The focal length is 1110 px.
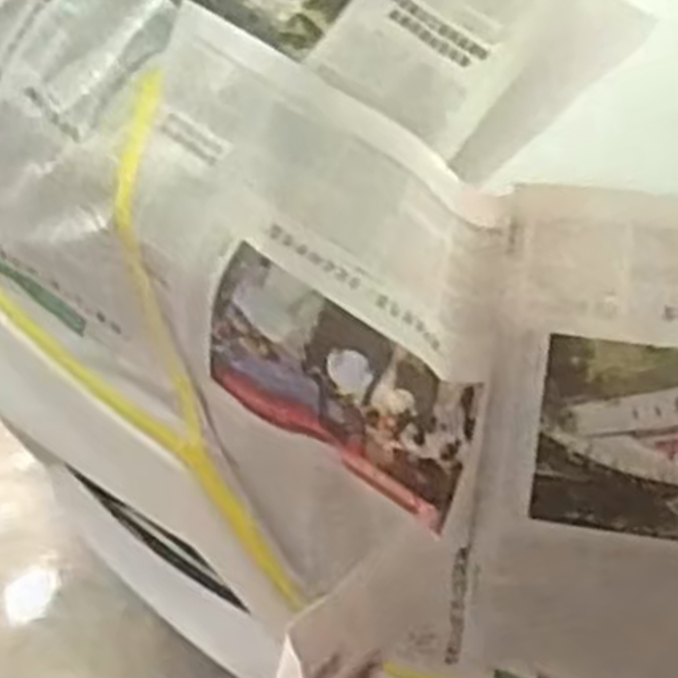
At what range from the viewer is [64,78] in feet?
2.771

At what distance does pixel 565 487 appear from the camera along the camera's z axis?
2.355ft

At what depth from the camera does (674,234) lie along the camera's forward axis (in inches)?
26.35

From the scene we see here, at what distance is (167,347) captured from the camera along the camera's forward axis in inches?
32.90

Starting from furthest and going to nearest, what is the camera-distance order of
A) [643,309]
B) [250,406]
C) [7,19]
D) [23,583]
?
[23,583] > [7,19] > [250,406] > [643,309]

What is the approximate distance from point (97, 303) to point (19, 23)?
0.748 ft

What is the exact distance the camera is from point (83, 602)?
65.26 inches

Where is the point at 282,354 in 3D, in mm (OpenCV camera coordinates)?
(-37, 9, 735)

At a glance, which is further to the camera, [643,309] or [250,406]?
[250,406]

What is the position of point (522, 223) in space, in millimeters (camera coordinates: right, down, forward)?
(112, -71, 671)

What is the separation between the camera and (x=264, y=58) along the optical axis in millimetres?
743

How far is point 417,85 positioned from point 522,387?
8.44 inches

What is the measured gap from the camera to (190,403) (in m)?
0.850

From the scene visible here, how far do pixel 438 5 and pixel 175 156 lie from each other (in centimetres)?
21.0

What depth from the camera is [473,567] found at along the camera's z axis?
0.757 metres

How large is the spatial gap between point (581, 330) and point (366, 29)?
0.828 feet

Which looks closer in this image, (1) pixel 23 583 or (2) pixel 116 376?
(2) pixel 116 376

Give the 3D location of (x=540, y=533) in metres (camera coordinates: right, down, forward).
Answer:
(0.135, 0.129, 0.740)

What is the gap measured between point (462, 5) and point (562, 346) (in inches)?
9.53

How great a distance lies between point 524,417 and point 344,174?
0.638 feet

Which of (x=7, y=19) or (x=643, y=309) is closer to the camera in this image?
(x=643, y=309)

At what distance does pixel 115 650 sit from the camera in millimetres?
1618

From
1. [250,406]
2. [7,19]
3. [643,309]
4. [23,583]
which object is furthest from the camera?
[23,583]
